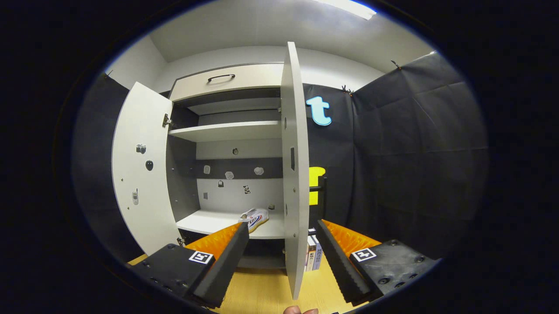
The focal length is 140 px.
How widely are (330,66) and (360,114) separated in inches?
30.72

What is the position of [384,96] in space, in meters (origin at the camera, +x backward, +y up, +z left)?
(-0.734, 0.553, -0.788)

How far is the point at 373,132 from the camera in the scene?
2.968 feet

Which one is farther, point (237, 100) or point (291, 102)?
point (237, 100)

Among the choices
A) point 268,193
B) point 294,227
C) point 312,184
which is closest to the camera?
point 294,227

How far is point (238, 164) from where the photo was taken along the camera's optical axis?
0.73m

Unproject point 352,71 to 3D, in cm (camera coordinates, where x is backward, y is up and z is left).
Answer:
(-120.0, 122.5, -86.8)

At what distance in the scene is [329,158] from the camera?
1.05 m

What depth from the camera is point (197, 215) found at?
589mm

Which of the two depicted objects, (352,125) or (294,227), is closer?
(294,227)

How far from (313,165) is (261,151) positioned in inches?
18.08

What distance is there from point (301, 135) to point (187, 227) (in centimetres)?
59.5

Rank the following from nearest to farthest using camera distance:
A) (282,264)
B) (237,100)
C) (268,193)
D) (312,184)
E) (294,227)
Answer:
(294,227)
(282,264)
(237,100)
(268,193)
(312,184)

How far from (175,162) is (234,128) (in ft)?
1.07

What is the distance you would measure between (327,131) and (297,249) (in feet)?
3.40

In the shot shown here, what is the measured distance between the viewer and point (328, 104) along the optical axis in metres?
1.09

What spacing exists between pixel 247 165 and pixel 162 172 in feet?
1.44

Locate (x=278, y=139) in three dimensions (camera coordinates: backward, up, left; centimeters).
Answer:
(-75.7, 13.1, 0.9)

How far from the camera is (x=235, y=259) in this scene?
8.4 cm

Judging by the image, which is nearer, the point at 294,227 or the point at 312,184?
the point at 294,227

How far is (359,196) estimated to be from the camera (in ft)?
3.30

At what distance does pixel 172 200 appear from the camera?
1.464 feet

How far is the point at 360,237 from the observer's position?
8.4 cm
